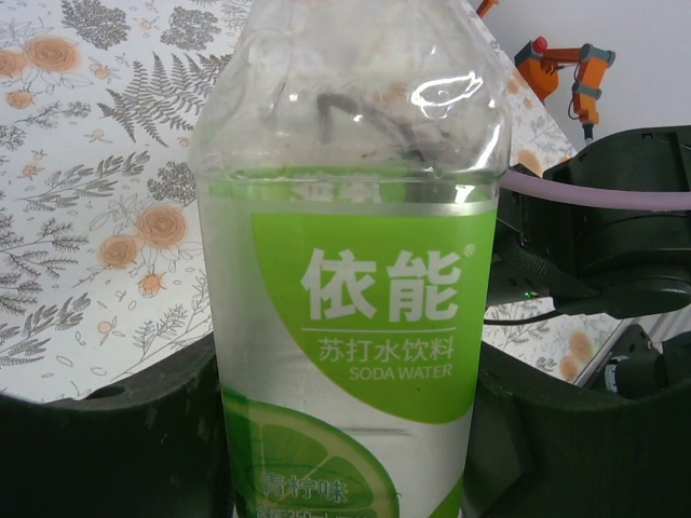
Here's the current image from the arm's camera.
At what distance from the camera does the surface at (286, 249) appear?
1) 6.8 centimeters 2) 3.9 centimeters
1) 6.8 centimeters
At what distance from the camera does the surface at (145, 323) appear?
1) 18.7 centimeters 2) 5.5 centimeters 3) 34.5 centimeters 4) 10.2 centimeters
3) 34.5 centimeters
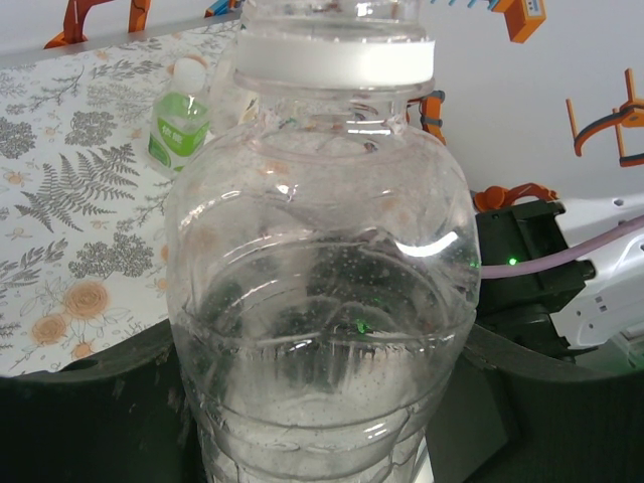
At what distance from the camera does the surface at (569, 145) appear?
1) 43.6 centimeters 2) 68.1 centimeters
2) 68.1 centimeters
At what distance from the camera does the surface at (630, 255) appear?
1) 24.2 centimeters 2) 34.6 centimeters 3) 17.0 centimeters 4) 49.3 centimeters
1) 24.2 centimeters
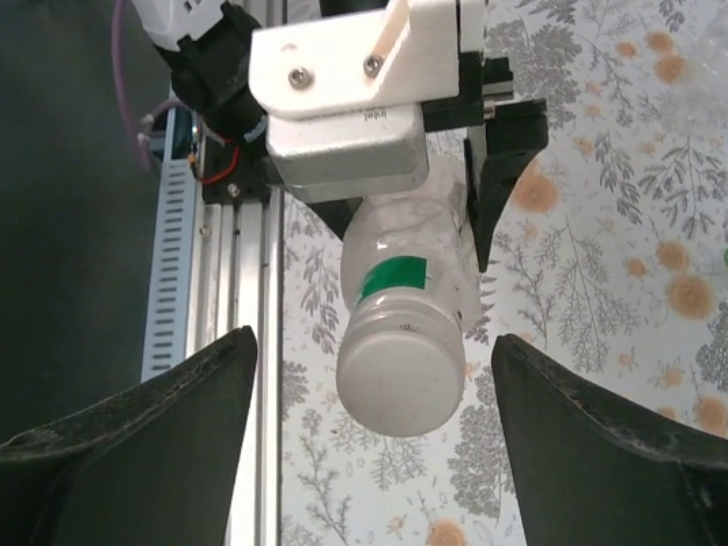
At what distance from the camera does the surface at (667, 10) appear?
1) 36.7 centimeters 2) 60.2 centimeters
2) 60.2 centimeters
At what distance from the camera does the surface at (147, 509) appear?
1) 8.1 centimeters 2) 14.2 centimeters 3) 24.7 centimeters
1) 8.1 centimeters
